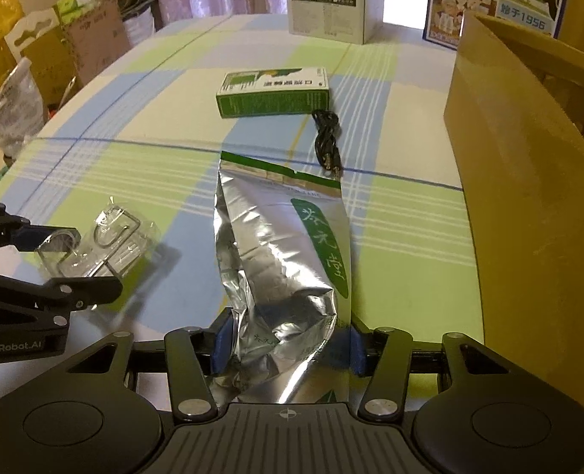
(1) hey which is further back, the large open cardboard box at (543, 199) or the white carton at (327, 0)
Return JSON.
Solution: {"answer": "white carton"}
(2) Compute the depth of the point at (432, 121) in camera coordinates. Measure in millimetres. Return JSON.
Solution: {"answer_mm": 296}
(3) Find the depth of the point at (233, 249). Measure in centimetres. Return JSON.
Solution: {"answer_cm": 12.6}
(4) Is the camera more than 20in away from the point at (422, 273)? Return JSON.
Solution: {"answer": false}
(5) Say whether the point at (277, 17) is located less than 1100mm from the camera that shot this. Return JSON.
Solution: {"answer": true}
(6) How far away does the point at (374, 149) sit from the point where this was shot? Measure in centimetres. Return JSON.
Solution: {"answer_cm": 27.2}
